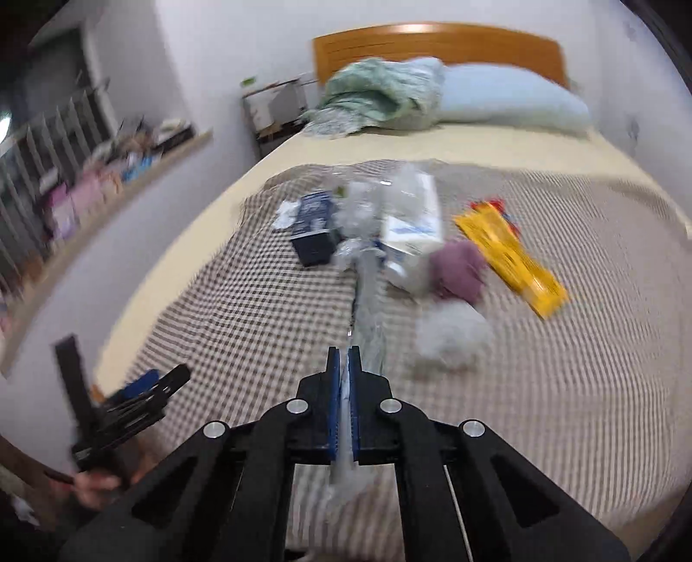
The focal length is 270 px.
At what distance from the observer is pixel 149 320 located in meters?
0.408

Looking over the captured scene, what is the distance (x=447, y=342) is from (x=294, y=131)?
1881 millimetres

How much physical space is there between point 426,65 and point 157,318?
4.036ft

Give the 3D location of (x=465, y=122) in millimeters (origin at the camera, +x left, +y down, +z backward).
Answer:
(-532, -715, -911)

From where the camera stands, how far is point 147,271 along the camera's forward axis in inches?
41.64

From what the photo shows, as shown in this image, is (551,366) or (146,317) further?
(146,317)

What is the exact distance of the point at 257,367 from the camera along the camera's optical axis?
0.990 feet

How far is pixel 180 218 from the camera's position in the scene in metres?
1.232

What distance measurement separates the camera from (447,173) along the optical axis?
22.21 inches

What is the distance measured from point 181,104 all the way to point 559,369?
1868 millimetres

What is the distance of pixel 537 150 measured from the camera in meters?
0.645

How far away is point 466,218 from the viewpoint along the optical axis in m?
0.403

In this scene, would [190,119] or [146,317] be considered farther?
[190,119]

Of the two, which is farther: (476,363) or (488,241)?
(488,241)

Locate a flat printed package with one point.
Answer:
(368,298)

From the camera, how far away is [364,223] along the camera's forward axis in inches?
14.20

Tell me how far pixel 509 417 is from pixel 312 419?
0.744ft

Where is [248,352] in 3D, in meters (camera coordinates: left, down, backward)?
(0.122, 0.085, -0.320)
